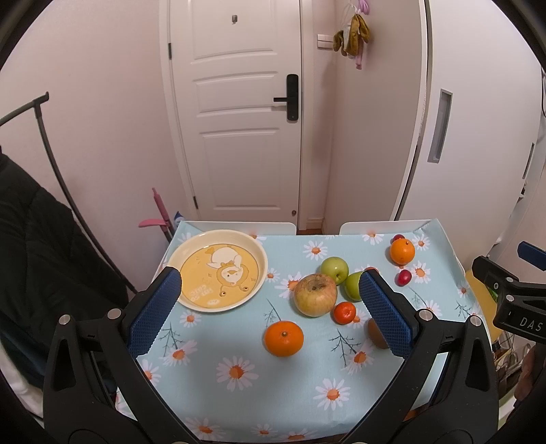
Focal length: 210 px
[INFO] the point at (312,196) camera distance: 1.44 m
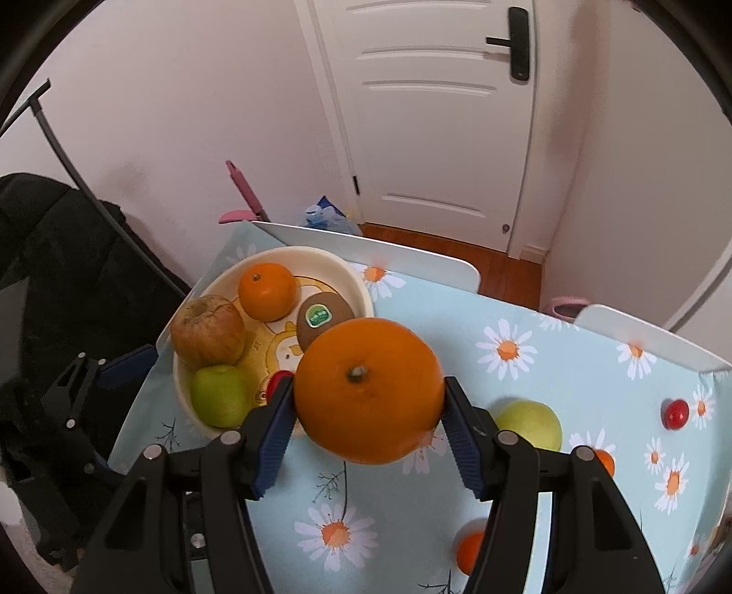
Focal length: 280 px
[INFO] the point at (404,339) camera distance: 0.10 m
